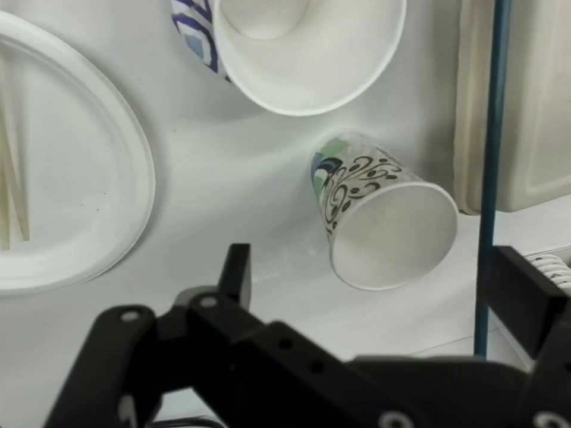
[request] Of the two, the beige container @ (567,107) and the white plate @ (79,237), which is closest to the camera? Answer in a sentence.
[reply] The beige container is the nearer one.
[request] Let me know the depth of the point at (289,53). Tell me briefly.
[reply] Somewhere near 28.0 cm.
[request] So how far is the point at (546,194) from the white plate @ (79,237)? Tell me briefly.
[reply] approx 37.6 cm
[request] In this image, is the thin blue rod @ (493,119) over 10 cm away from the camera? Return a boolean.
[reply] true
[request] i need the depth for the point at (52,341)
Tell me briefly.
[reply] Estimated at 42.1 cm.
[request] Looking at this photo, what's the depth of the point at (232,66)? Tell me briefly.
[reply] 19.7 cm from the camera.
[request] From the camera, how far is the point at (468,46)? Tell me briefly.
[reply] Somewhere near 29.5 cm.
